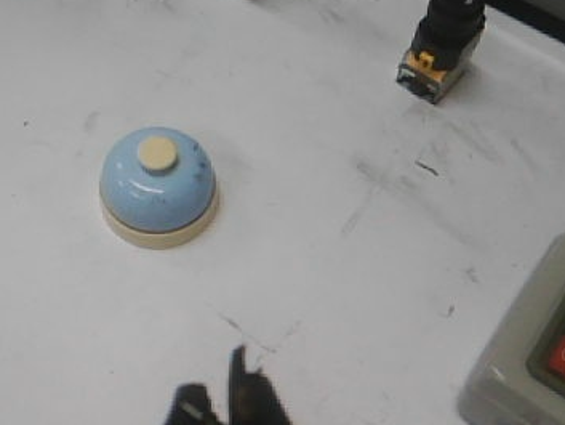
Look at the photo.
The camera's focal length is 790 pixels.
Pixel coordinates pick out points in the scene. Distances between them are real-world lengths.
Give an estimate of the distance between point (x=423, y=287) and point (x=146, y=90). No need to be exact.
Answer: About 192 mm.
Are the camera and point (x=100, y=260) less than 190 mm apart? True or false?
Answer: False.
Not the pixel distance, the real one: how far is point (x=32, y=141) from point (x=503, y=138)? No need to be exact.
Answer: About 264 mm.
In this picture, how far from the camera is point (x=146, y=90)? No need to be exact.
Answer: About 455 mm.
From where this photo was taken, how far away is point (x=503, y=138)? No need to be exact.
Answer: About 459 mm.
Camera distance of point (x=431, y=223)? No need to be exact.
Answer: About 426 mm.
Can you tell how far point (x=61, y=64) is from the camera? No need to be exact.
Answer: About 459 mm.
